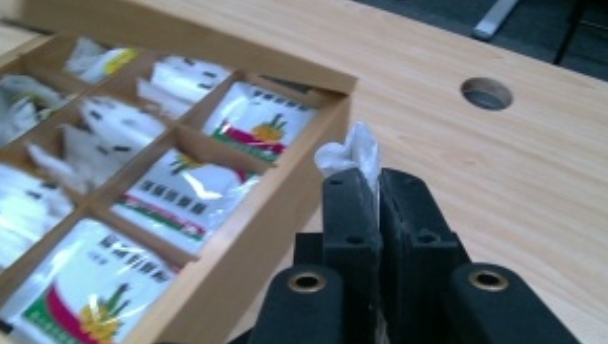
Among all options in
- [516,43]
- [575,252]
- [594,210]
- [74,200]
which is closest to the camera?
[74,200]

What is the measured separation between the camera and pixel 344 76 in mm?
281

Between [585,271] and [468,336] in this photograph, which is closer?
[468,336]

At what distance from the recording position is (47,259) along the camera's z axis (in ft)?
0.752

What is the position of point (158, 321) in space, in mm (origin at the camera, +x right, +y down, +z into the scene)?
(-62, 64, 199)

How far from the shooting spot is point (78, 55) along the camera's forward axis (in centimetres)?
35.4

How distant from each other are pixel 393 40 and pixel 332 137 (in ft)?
0.752

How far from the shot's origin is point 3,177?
253 mm

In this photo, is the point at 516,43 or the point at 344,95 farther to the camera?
the point at 516,43

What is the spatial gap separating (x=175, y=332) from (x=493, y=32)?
1769mm

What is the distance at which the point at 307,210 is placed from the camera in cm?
31.4

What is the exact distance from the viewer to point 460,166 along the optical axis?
0.360m

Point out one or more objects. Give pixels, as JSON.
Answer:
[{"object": "small white tea bag", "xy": [353, 149]}]

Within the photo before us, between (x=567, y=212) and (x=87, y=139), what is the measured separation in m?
0.334

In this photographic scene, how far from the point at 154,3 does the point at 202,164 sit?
32.8cm

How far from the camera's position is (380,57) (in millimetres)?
459

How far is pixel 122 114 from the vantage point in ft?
0.934

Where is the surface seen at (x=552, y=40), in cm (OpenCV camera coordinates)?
(95.1, -50.2, 168.1)
